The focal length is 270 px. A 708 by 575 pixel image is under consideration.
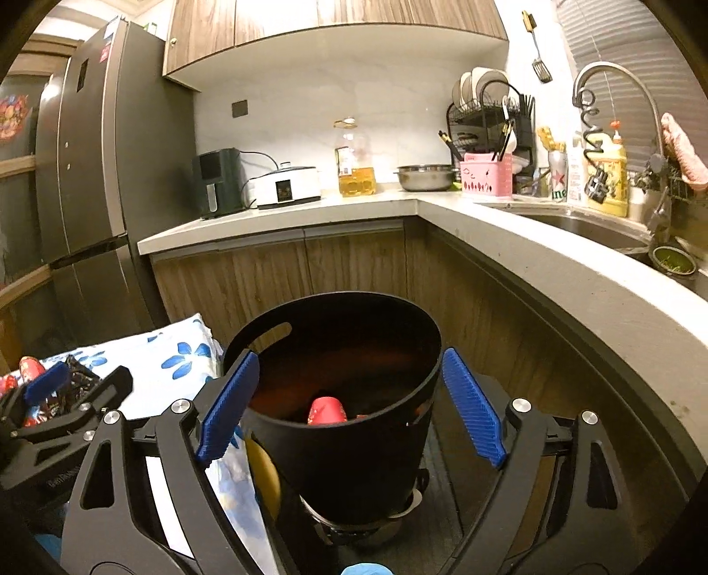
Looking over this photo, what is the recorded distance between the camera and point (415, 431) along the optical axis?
0.21 m

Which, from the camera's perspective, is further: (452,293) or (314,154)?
(314,154)

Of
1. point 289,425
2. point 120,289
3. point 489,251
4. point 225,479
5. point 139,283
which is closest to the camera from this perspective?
point 289,425

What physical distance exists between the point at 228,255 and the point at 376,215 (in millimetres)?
480

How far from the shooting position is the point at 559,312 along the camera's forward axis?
22.0 cm

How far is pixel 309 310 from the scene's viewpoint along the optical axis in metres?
0.36

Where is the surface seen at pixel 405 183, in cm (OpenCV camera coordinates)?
(22.9, -41.7, 107.4)

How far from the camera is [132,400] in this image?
0.844 ft

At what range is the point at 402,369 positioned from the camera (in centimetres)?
34.9

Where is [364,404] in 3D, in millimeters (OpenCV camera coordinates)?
(22, 199, 406)

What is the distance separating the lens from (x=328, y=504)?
9.52 inches

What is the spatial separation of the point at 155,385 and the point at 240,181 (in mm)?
1030

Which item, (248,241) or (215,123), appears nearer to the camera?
(248,241)

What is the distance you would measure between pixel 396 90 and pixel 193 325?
51.96 inches

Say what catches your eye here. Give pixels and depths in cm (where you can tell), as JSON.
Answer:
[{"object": "black trash bin", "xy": [350, 398], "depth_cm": 40.7}, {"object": "red can", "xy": [326, 412], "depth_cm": 36.6}, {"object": "oil bottle", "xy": [354, 164], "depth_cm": 101.2}, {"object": "tall fridge", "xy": [80, 186]}, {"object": "L-shaped counter", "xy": [553, 261], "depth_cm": 19.3}]

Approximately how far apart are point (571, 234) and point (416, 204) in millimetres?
510

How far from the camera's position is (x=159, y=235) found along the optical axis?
767 mm

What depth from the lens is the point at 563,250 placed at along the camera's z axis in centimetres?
18.8
